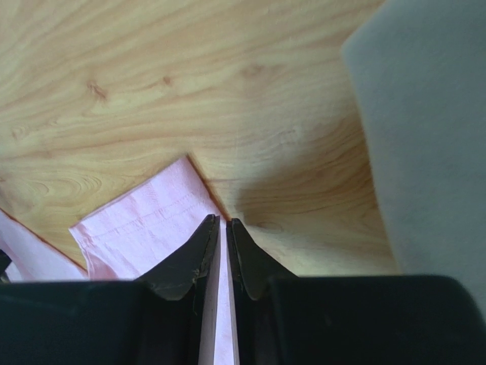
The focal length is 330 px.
Prompt: Would the gripper have to move left or right to meet the pink cloth at column 138, row 228?
Response: left

Prompt: In gripper-forward terms, how far away is the pink cloth at column 138, row 228 from the tips? Report lengths in mm.
Response: 29 mm

